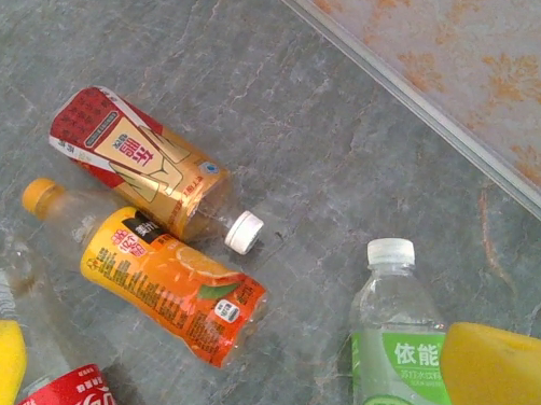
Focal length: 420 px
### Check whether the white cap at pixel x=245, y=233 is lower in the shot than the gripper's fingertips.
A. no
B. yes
A

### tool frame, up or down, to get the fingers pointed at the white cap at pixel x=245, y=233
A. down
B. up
A

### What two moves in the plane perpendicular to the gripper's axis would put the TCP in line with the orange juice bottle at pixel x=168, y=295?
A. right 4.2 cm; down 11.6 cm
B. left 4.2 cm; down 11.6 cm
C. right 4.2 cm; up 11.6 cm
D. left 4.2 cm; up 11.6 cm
B

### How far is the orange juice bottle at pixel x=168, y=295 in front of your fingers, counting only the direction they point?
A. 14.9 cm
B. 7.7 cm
A

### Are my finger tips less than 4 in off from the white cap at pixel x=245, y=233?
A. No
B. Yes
A

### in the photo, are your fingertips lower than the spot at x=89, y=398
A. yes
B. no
B

